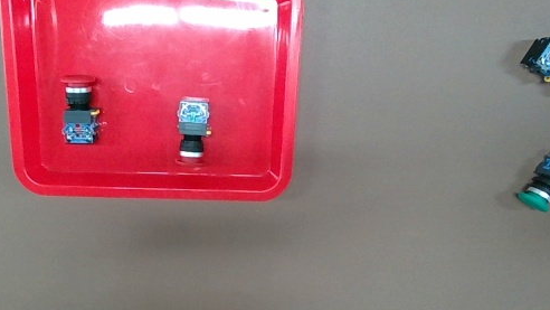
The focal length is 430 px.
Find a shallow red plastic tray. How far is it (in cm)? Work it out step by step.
Position in the image: (164, 33)
Edges: (5, 74), (297, 86)
Apparent size = √((297 - 5)² + (86 - 74)²) = 292 px
True size ≈ 33.1 cm
Depth = focal length · true size / apparent size = 430 · 33.1 / 292 = 48.7 cm
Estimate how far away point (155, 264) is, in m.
0.574
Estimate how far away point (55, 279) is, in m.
0.575
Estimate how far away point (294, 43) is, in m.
0.488
